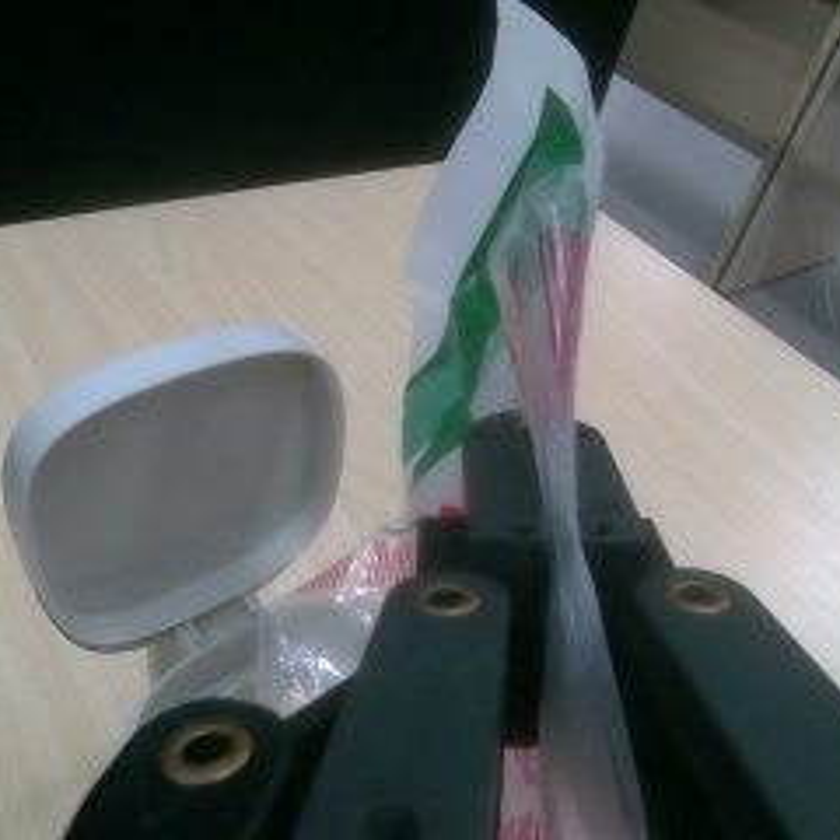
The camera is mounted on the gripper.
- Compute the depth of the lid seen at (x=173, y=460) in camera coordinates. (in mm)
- About 161 millimeters.
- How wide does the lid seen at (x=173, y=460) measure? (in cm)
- About 7.3 centimeters, judging by the image.
